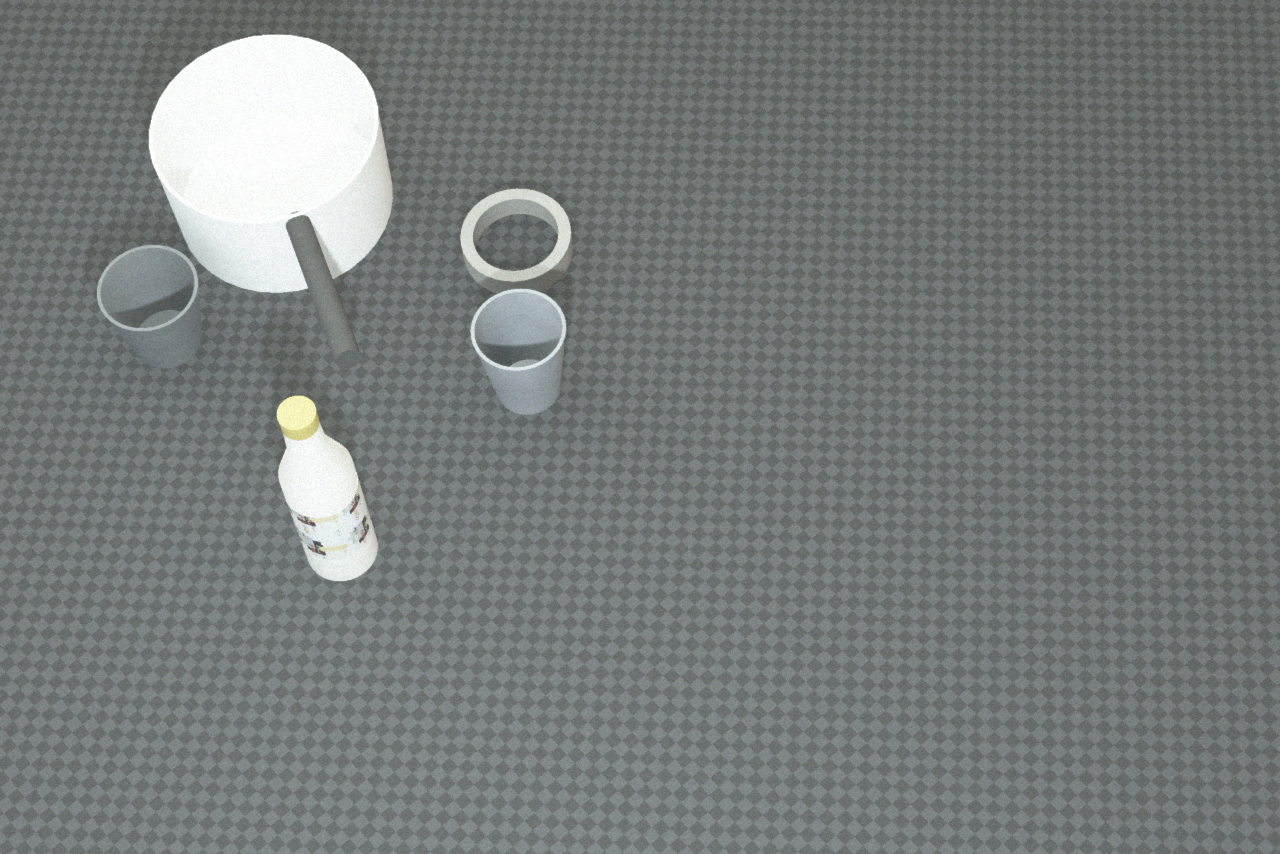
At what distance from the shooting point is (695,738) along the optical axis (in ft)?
7.02

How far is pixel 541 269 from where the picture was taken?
2337 mm

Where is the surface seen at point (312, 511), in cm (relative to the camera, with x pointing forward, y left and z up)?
(211.6, 25.9, -6.7)

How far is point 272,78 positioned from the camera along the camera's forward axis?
241.2 centimetres

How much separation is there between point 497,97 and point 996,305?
503 mm

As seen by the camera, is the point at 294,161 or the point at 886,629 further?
the point at 294,161

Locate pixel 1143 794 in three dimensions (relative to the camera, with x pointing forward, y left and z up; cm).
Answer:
(209.5, -39.5, -28.8)

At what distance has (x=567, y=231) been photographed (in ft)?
7.73

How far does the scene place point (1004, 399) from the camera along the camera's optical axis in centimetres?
227.5

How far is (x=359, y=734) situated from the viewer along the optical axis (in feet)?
7.08

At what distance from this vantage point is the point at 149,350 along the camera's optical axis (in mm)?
2298

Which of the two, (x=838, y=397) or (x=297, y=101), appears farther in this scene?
(x=297, y=101)

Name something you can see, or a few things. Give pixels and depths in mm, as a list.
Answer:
- cup [153, 304]: 2352 mm

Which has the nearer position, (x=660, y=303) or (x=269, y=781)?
(x=269, y=781)

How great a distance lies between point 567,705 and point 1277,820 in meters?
0.57

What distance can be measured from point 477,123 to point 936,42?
16.90 inches

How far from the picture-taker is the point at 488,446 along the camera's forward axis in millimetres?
2281

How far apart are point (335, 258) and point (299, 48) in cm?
19.2
